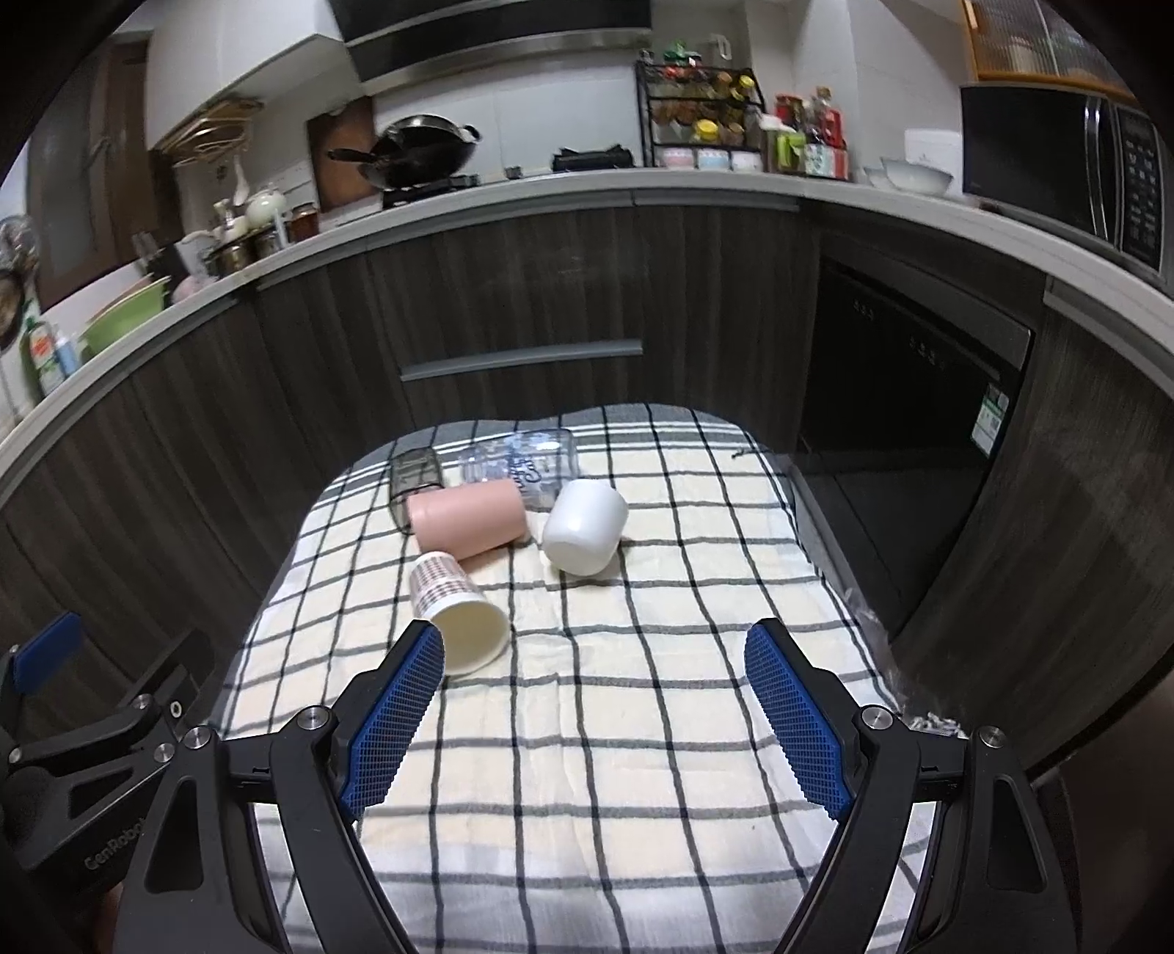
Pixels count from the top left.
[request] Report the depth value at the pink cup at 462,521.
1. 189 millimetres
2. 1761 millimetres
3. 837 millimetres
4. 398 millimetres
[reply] 4
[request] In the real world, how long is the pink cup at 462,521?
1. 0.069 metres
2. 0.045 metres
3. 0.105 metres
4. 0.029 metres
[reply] 3
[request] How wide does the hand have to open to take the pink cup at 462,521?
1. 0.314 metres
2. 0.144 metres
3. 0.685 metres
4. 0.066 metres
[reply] 4
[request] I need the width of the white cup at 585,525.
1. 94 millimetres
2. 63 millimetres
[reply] 2
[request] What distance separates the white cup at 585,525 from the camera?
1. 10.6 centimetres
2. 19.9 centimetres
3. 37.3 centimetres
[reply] 3
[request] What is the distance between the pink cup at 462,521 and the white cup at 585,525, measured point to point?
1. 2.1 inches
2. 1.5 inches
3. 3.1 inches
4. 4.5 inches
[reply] 4
